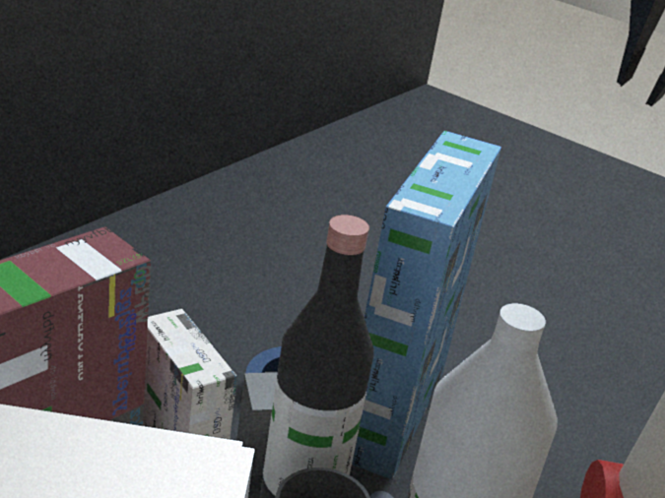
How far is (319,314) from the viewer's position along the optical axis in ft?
2.41

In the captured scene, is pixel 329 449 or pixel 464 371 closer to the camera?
pixel 464 371

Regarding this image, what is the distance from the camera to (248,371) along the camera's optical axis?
38.68 inches

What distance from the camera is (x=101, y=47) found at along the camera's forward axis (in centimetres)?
113.4

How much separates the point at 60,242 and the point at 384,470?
41.0 centimetres

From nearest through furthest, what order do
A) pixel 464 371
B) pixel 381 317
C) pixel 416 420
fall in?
pixel 464 371
pixel 381 317
pixel 416 420

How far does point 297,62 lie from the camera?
4.839 ft

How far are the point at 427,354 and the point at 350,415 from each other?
123 mm

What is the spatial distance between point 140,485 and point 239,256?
86.5 centimetres

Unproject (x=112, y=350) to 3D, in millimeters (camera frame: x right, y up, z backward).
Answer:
(-155, -72, -668)

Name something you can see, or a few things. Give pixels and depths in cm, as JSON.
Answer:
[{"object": "bottle", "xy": [321, 371], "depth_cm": 73.6}, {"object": "box", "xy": [420, 291], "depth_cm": 80.3}]

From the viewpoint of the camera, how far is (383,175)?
1478 millimetres

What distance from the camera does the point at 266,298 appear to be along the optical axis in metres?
1.14

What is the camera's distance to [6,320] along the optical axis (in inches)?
23.01

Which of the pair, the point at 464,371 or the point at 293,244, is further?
the point at 293,244

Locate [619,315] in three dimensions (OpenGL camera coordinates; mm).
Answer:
(374, -87, -1225)

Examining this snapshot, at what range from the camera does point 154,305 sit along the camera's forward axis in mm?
1099

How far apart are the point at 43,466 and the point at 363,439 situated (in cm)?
56.8
